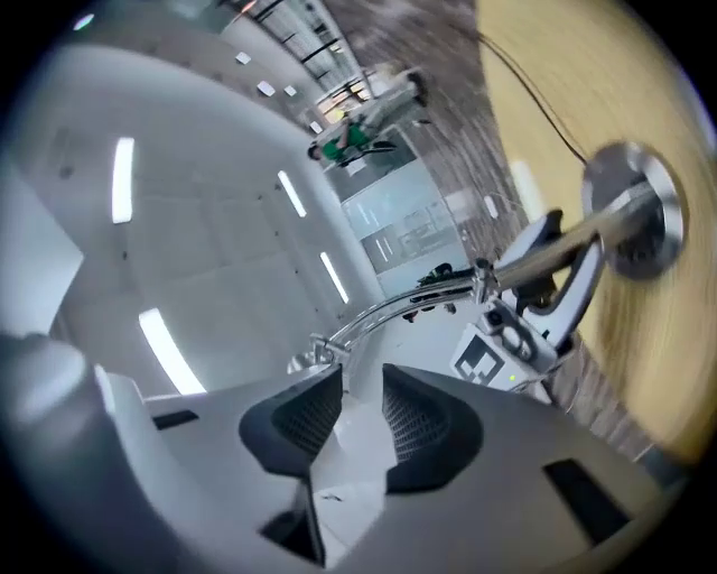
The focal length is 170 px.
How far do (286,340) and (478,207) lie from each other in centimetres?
390.1

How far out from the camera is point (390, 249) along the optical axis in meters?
4.285

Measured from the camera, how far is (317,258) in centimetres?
454.6

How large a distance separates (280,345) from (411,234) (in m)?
3.802

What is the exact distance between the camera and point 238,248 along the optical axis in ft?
9.020

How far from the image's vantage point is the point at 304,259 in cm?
406.5

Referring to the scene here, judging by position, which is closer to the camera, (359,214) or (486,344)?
(486,344)

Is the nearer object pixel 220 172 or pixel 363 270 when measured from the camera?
pixel 220 172

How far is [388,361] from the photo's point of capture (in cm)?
312.2

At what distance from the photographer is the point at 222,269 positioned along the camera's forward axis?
7.814ft

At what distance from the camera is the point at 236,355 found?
7.088ft

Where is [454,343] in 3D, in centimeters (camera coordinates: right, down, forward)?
(165.9, 109.0, 271.0)

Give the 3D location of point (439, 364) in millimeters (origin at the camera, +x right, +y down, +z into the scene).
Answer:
(1263, 1327, 2432)

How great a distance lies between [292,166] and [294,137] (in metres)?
0.924

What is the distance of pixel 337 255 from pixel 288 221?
1.594 m

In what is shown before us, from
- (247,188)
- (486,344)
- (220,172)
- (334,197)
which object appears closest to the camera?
(486,344)

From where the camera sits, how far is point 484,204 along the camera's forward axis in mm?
1722

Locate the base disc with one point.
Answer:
[645, 252]
